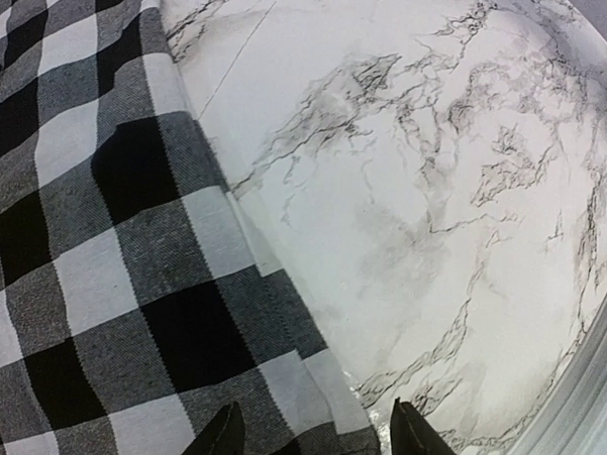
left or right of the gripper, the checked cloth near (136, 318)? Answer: left
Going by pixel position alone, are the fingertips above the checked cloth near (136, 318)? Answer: no
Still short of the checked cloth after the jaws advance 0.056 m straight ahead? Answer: no
